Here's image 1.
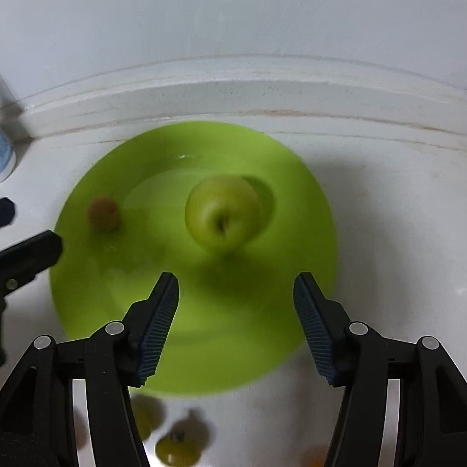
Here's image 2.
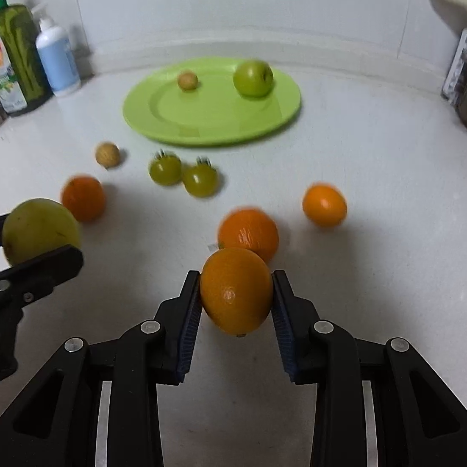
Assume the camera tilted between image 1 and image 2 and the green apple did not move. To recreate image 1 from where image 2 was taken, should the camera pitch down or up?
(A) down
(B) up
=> B
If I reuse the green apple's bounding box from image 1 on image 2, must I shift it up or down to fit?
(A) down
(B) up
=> B
